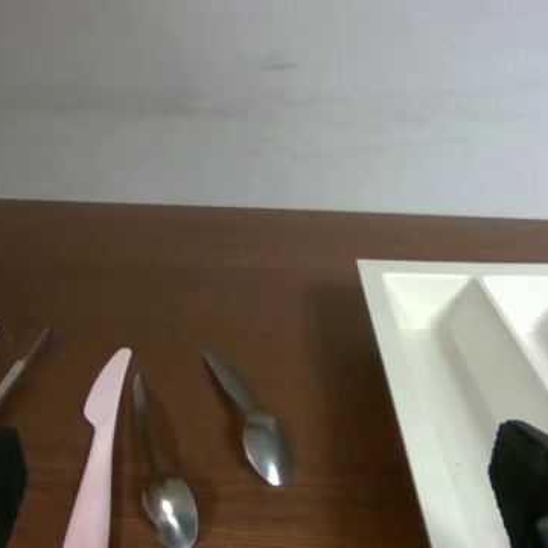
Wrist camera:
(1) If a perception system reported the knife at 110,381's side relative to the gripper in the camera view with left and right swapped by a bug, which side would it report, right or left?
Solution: right
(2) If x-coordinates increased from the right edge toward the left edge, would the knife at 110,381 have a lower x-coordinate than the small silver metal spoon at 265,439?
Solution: no
